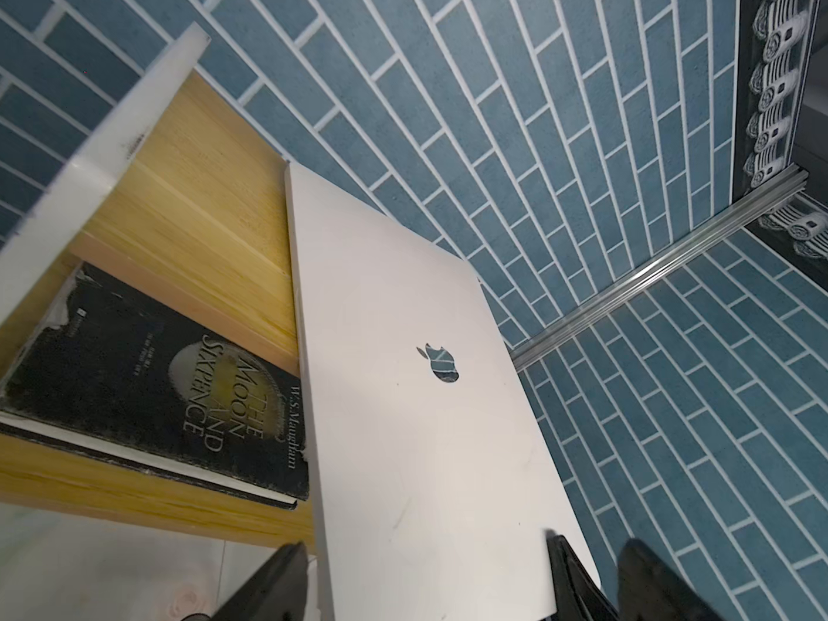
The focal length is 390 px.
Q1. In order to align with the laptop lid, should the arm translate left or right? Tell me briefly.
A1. From what I can see, left.

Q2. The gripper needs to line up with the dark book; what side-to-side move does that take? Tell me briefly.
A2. Best guess: 238 mm left.

